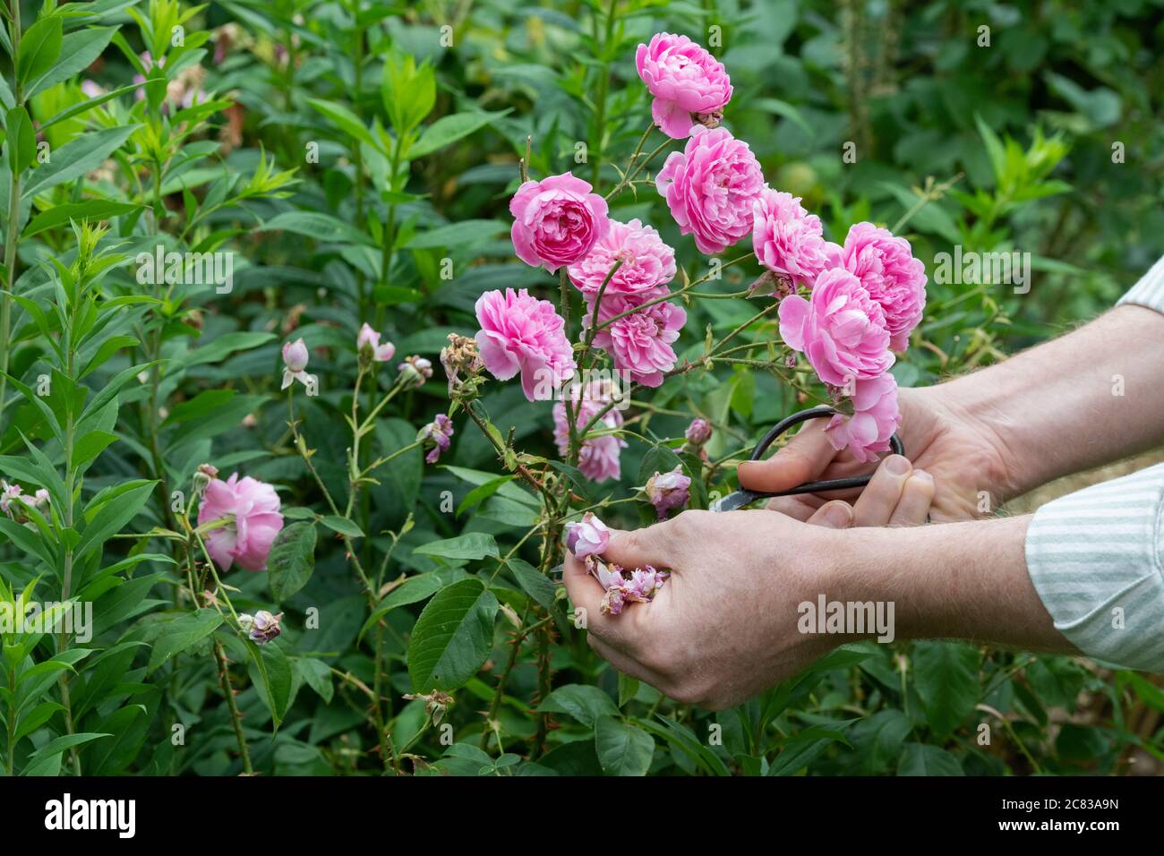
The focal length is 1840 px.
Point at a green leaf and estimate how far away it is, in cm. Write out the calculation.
Position in the image: (452, 637)
Endpoints: (422, 692), (481, 582)
Span in pixels = sqrt((481 - 422)^2 + (692 - 582)^2) = 125 px
True span: about 6.3 cm
Depth = focal length * true span / span in pixels = 1840 * 6.3 / 125 = 92.7 cm
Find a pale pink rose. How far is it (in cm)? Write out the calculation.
Position in the image: (711, 188)
Endpoints: (708, 128), (714, 252)
Span in pixels = sqrt((714 - 708)^2 + (252 - 128)^2) = 124 px
True span: about 6.1 cm
Depth = focal length * true span / span in pixels = 1840 * 6.1 / 124 = 90.5 cm
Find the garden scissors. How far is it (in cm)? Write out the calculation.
Position in the image: (807, 487)
Endpoints: (711, 503), (895, 436)
Span in pixels = sqrt((895 - 711)^2 + (503 - 436)^2) = 196 px
True span: about 10.5 cm
Depth = focal length * true span / span in pixels = 1840 * 10.5 / 196 = 98.6 cm
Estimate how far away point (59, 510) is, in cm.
92.4
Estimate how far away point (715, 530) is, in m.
0.914
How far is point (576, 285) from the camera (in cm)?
92.3
